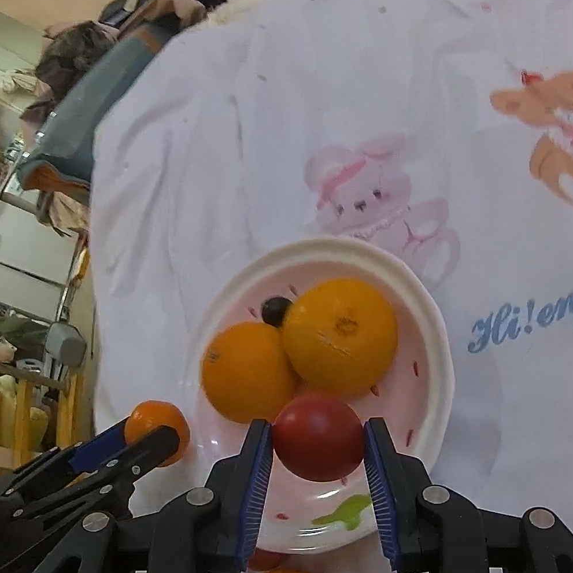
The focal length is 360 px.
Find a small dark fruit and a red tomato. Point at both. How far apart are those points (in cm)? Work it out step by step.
Small dark fruit: at (275, 307), depth ≈ 23.5 cm
Red tomato: at (317, 430), depth ≈ 11.1 cm
Difference in the image plane ≈ 5.7 cm
Depth difference = 23.5 − 11.1 = 12.4 cm
Total distance = √(difference in the image plane² + depth difference²) = √(5.7² + 12.4²) = 13.6 cm
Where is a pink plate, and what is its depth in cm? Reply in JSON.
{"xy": [307, 516], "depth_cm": 19.1}
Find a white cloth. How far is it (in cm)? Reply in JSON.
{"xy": [211, 185], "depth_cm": 33.1}
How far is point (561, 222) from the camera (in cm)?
15.2
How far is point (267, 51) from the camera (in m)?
0.32
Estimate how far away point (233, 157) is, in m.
0.33
